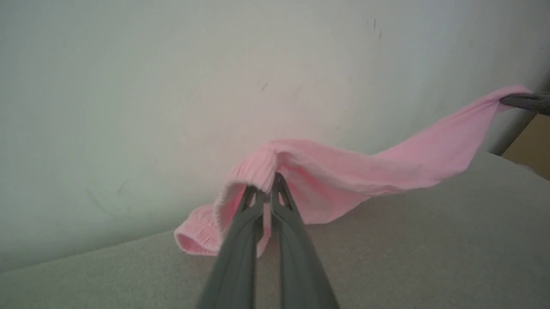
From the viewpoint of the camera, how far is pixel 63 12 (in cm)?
16.6

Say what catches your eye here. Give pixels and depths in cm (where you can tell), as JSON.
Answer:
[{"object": "wall", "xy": [151, 86], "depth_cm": 22.2}, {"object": "garment", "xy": [352, 172]}, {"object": "grey worktop", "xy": [429, 257], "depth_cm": 24.6}]

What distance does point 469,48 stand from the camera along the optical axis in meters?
0.360

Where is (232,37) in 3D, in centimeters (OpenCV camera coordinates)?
(-4.4, -11.9, 22.4)

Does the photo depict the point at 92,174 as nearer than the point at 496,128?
Yes

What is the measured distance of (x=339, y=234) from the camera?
0.272 m

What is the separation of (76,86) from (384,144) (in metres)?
0.477

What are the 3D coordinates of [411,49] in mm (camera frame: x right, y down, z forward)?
(210, -152, 317)

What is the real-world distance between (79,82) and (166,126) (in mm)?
89

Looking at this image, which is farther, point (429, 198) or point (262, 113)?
point (429, 198)

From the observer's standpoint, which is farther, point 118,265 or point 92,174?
point 92,174

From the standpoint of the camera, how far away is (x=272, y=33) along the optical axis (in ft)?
0.774

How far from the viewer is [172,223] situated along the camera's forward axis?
34.0 centimetres

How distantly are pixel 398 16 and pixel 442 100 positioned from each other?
232 mm

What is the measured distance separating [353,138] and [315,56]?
6.90 inches

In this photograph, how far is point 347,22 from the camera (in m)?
0.259

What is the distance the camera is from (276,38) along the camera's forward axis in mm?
241

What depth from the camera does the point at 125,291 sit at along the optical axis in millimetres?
197
